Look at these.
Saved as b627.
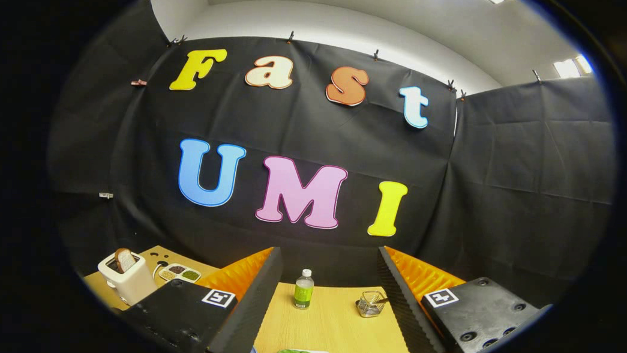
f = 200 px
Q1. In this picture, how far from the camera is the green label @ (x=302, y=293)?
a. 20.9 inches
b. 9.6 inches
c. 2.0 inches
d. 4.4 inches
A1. a

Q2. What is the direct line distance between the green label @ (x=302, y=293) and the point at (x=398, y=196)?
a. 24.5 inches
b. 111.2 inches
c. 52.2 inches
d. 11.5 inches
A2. a

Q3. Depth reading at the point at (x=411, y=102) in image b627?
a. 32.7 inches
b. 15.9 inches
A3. a

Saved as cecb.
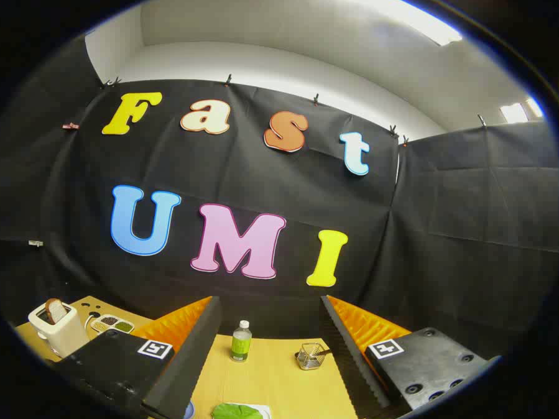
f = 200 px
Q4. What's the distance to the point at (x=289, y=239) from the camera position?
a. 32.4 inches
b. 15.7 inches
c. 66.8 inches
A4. a

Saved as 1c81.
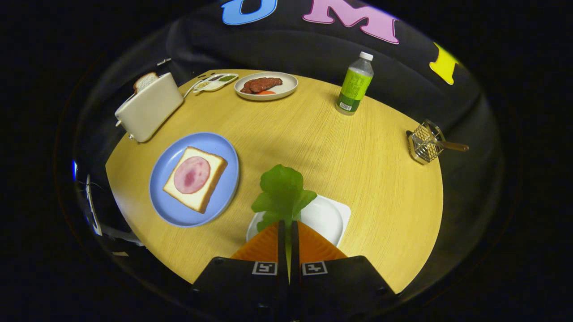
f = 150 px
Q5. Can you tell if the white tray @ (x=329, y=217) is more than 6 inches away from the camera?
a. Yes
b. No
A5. a

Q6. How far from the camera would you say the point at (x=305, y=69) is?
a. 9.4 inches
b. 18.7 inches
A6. b

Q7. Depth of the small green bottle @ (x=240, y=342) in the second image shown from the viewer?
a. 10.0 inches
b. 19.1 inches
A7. b

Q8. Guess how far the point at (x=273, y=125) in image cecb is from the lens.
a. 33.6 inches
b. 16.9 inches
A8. a

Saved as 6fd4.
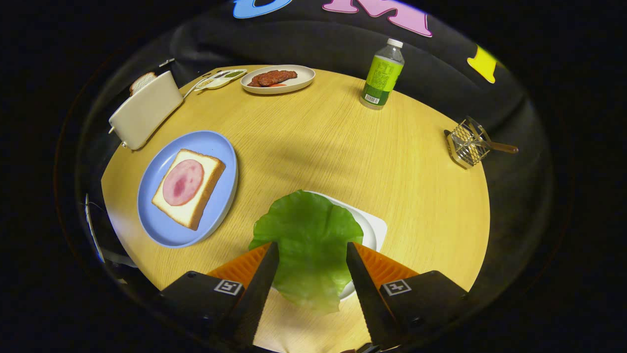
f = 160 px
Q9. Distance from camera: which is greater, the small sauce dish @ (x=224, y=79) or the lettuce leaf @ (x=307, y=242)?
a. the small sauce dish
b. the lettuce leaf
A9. a

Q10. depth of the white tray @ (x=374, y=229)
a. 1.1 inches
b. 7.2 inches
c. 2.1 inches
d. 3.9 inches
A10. b

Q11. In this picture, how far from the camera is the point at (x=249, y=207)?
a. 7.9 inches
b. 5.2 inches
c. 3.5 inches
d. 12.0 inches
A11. a

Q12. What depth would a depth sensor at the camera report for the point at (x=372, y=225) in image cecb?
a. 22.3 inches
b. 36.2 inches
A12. b

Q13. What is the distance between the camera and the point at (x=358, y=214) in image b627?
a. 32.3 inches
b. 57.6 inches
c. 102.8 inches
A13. a

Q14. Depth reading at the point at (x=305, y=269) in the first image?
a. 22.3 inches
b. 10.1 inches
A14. a

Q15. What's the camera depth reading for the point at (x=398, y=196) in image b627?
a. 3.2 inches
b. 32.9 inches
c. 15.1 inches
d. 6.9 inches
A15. b

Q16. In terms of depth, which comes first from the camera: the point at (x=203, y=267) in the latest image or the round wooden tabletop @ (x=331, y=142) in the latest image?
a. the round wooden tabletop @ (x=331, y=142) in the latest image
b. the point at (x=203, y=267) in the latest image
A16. b

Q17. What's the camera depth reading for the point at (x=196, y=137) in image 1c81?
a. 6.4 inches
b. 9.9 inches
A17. b

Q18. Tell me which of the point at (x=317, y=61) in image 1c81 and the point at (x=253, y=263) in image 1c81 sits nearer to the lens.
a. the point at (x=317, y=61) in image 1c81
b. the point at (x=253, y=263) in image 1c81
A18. b

